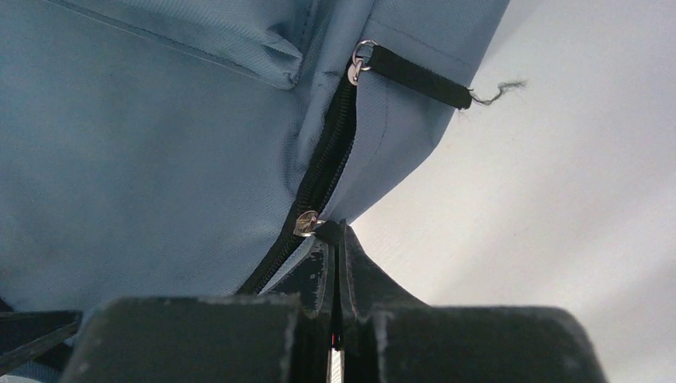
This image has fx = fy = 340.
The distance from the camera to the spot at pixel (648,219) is 8.8 inches.
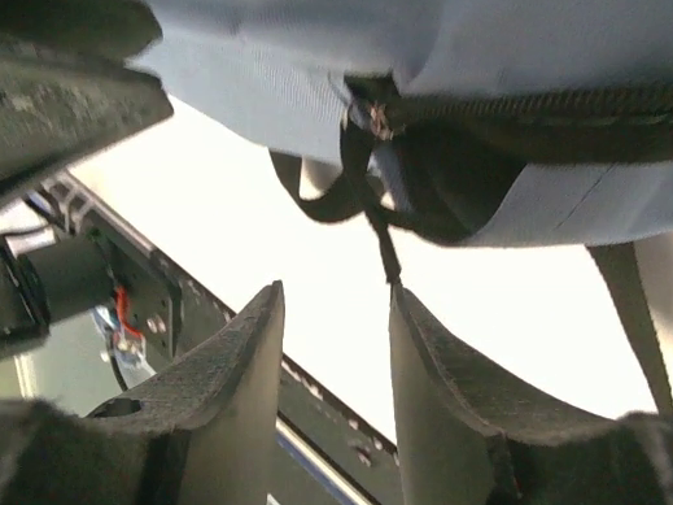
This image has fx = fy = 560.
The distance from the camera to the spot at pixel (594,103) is 3.7 inches.
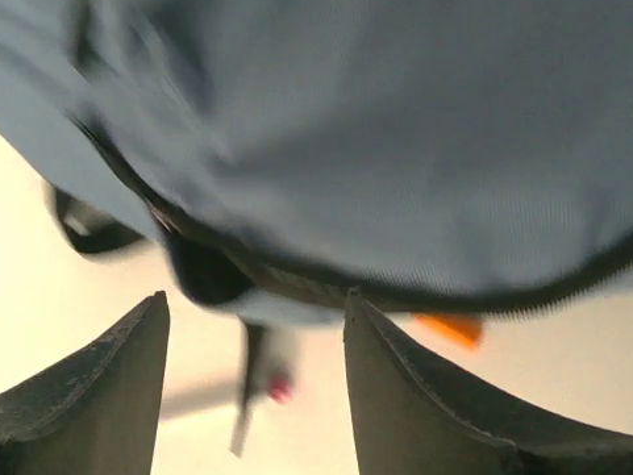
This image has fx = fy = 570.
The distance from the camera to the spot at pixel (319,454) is 11.6 inches.
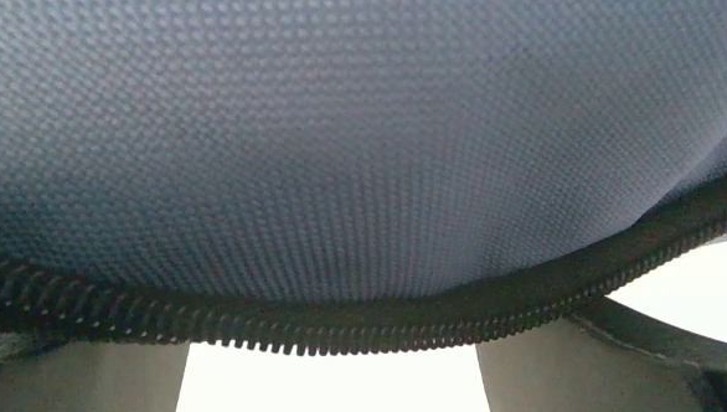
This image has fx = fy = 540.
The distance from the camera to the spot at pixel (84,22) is 2.5 inches.
